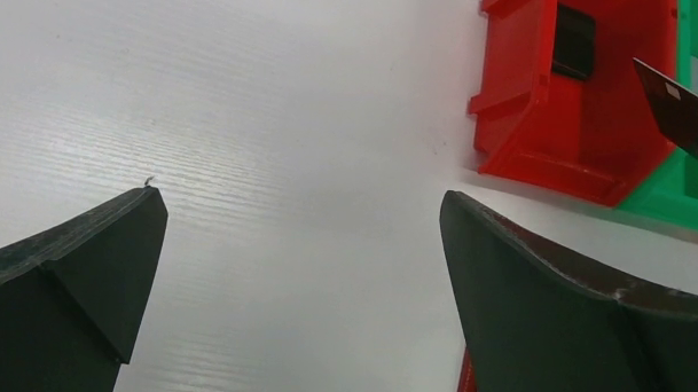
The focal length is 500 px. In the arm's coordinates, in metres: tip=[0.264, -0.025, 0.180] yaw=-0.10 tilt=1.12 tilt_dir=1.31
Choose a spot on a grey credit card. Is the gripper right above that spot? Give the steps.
Grey credit card: pixel (685, 114)
Spot straight below the gripper: (226, 223)
Offset right in the image ~ 0.225 m
Offset up in the image ~ 0.056 m
Image right, in the arm's axes = (cos(yaw), sin(yaw)) = (cos(-0.10), sin(-0.10)) = (0.995, -0.100)
Image up, in the arm's axes = (-sin(yaw), cos(yaw)) = (0.100, 0.995)
Move = offset right * image right + offset up * image up = 0.225 * (0.995, -0.100) + 0.056 * (0.100, 0.995) = (0.229, 0.033) m
Goal = tip + move = (0.264, -0.025) + (0.229, 0.033) = (0.493, 0.008) m
Distance to move = sqrt(0.229**2 + 0.033**2) = 0.231 m
Lined up (within 0.02 m)? 0.231 >= 0.02, so no
